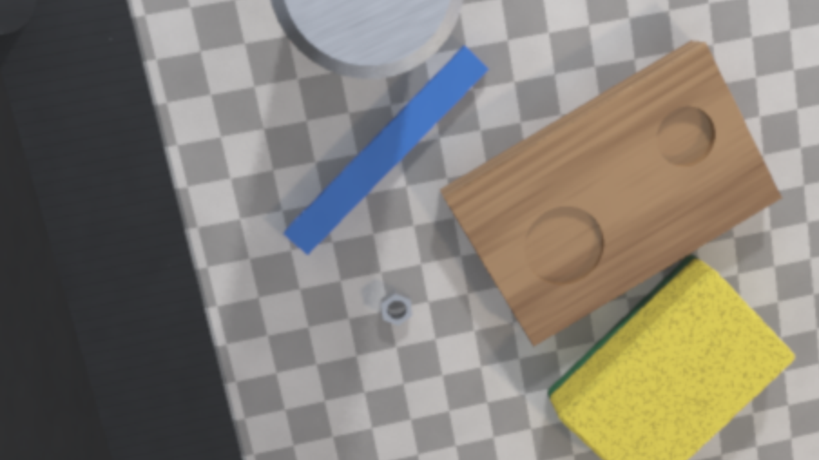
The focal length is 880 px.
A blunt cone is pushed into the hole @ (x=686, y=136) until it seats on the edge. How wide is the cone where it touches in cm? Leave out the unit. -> 3
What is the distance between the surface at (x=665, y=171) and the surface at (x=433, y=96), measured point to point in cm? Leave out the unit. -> 10
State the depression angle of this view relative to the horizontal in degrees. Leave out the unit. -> 74
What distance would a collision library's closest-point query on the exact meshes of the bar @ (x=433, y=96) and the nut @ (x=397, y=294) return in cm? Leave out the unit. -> 4
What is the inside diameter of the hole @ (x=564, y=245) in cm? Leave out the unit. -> 4
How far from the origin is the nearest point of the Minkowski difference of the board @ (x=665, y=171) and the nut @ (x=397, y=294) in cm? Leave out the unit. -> 4
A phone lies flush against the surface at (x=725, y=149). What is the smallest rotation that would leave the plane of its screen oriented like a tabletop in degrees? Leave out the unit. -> 0
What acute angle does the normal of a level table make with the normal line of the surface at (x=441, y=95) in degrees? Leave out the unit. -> 0
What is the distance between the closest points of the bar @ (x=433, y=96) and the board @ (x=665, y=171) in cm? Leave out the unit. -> 2
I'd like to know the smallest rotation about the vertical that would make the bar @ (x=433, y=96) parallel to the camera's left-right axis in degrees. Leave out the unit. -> 46
